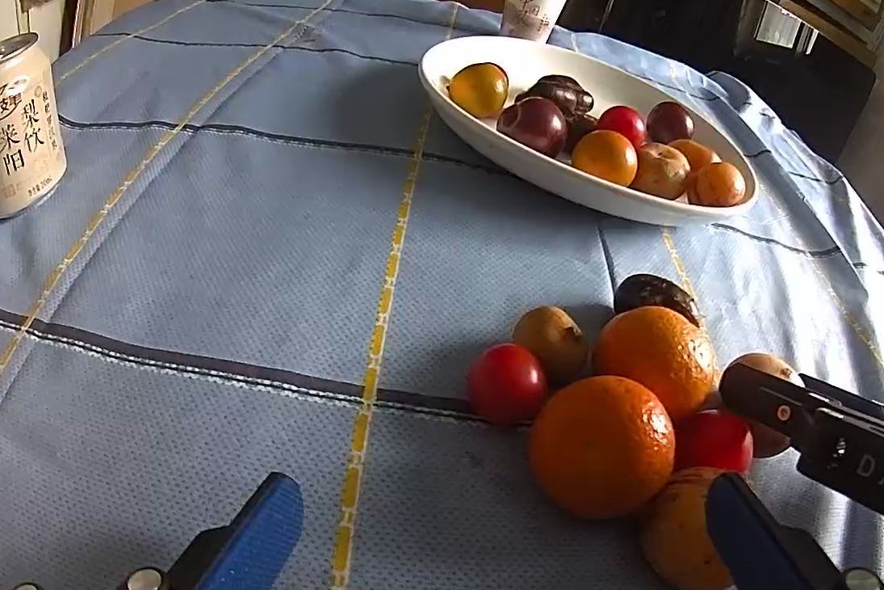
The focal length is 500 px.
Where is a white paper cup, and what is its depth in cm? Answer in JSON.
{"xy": [534, 2], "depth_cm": 44.1}
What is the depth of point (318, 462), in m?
0.146
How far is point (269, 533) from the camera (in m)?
0.091
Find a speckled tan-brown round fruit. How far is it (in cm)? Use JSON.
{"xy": [548, 330], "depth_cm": 17.9}
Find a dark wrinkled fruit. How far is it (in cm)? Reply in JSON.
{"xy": [642, 291], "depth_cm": 20.2}
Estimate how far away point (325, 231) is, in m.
0.215
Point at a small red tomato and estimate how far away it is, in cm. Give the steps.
Position in the image: (508, 378)
Endpoints: (507, 343), (507, 423)
Size in pixels = 423 − 343 = 80 px
Real size ≈ 2.7 cm
Distance = focal length × real size ÷ size in pixels = 500 × 2.7 ÷ 80 = 16.9 cm
